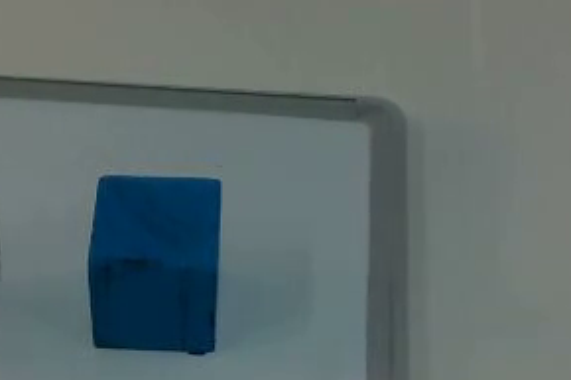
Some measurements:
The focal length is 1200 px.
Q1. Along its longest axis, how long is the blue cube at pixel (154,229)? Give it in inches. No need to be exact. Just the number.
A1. 3

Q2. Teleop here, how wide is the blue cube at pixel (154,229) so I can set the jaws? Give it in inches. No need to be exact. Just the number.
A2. 2

